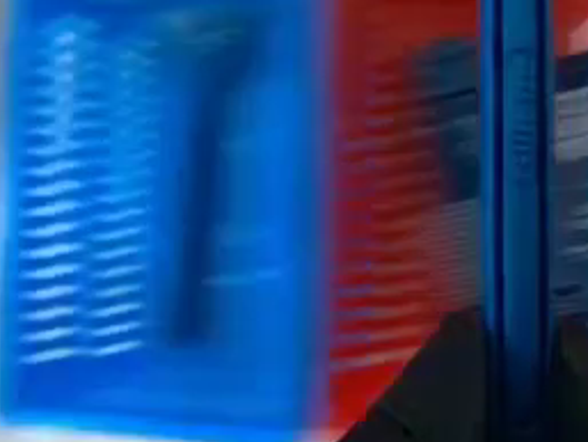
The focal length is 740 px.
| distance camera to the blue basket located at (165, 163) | 29.6 cm. |
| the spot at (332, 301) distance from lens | 21.1 cm. |
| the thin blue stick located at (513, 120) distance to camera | 9.2 cm. |
